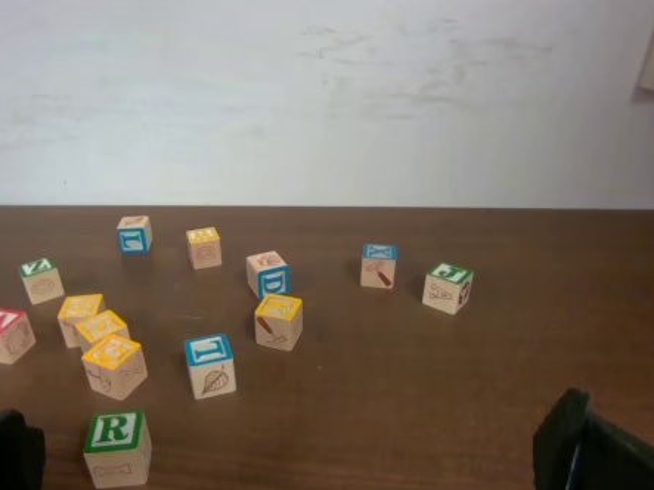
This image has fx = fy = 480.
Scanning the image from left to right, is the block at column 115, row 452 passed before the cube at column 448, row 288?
yes
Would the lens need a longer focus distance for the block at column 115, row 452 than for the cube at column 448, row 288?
no
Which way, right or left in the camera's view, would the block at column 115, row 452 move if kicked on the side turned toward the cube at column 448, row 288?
left
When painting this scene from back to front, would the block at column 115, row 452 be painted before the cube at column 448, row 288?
no
